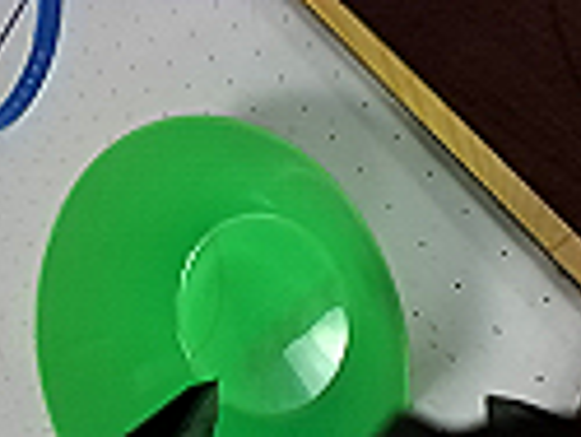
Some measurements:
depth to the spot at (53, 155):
33.2 centimeters
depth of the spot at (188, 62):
27.4 centimeters
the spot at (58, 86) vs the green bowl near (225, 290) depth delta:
8.1 centimeters
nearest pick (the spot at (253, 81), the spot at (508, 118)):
the spot at (253, 81)
